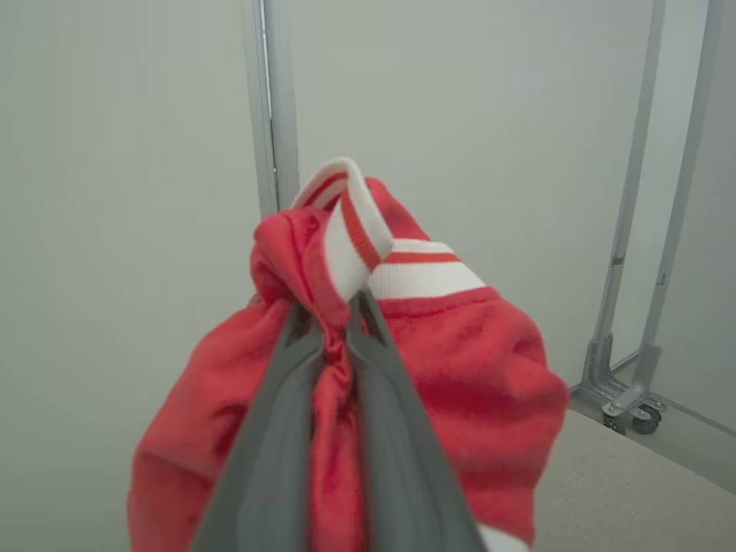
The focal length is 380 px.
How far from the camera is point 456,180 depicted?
0.753m

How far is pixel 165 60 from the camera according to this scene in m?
0.467

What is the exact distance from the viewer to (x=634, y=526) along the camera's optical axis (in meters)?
0.500

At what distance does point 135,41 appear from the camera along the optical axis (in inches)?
17.51

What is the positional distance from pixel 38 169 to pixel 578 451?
0.883 meters

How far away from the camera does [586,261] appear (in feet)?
3.369

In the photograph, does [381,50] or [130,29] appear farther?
[381,50]

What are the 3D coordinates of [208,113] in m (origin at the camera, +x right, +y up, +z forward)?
(-0.226, 0.231, 0.512)

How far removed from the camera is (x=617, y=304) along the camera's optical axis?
3.820ft

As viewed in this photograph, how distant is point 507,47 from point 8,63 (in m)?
0.789

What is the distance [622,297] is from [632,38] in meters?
0.692

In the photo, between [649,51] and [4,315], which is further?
[649,51]

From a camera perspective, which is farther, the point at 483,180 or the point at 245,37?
the point at 483,180

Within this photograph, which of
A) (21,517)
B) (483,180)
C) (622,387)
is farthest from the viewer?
(622,387)

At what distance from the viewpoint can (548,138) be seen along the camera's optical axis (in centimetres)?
84.1

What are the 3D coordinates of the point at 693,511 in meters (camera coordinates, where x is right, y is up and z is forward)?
(0.442, -0.321, 0.521)

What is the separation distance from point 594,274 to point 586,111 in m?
0.434

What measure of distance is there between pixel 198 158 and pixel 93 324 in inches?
11.15

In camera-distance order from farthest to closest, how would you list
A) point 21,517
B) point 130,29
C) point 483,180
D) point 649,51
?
point 649,51, point 483,180, point 21,517, point 130,29

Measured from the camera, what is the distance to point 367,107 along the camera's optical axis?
62.5cm

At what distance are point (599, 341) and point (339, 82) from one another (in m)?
1.027

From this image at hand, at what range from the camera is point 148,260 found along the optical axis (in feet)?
1.721

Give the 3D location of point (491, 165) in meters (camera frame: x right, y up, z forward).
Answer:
(0.252, 0.227, 0.785)
